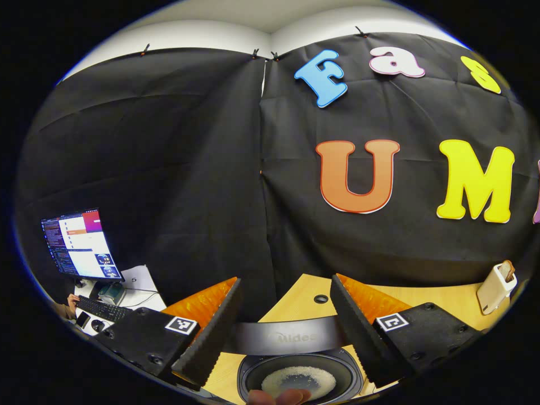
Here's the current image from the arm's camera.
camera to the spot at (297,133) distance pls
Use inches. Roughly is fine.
27
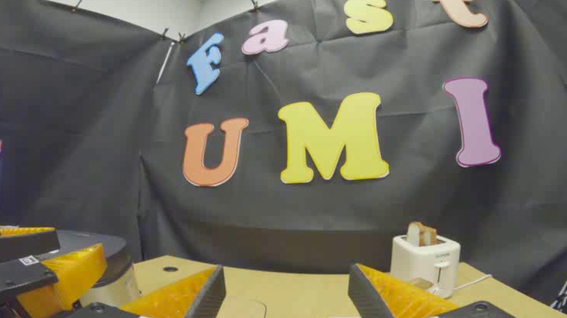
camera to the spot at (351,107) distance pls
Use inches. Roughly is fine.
30
